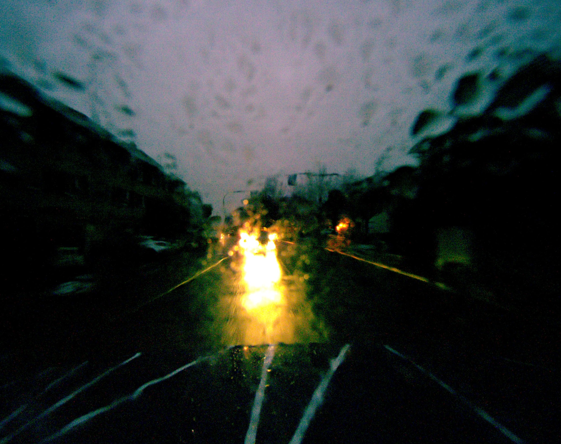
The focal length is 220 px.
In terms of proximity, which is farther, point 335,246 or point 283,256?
point 335,246

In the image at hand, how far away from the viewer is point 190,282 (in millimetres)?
7660

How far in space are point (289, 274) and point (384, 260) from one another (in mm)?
5382

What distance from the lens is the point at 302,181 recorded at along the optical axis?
24.8 m

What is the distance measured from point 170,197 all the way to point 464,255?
2583 cm

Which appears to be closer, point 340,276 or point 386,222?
point 340,276

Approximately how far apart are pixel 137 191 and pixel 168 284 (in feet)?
48.6

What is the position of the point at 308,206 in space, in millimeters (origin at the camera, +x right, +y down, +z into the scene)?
(3093, -1744, 24755)

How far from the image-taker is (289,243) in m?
27.4

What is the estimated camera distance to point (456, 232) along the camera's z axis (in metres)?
7.80

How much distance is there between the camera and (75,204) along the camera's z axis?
1221 centimetres

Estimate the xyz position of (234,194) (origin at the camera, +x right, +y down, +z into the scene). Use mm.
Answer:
(-5208, -3070, 25061)

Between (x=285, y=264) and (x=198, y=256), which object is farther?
(x=198, y=256)

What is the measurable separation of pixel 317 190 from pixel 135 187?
59.6ft

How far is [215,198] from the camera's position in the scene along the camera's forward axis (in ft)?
79.6

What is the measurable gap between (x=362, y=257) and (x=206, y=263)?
8.72m

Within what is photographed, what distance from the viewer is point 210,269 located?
10096 mm

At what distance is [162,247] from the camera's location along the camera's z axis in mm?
11991

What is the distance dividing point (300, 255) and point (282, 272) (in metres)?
6.02

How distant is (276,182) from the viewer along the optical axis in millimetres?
42046

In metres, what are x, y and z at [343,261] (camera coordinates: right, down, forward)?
(3.27, 2.08, 11.73)

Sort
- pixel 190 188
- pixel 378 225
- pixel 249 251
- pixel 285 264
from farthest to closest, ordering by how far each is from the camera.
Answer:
1. pixel 378 225
2. pixel 190 188
3. pixel 249 251
4. pixel 285 264

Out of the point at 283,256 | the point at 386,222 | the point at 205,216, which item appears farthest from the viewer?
the point at 205,216
